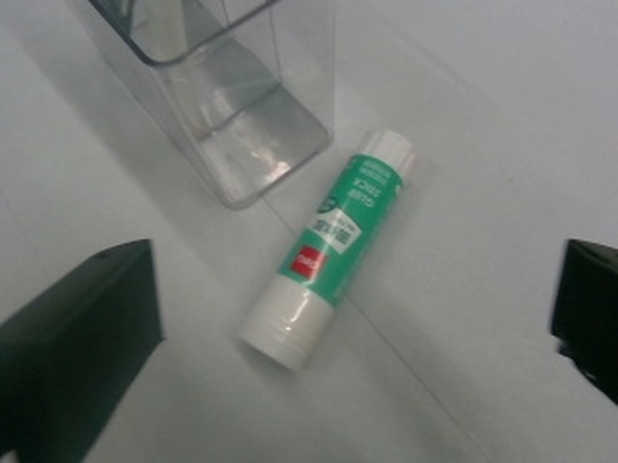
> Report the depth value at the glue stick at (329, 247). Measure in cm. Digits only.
14.7
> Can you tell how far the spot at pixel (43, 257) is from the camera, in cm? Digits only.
18.1
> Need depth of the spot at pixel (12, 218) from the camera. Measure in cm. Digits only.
18.9
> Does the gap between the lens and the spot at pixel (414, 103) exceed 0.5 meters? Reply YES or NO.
NO
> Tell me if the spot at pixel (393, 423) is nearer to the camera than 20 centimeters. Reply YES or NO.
YES
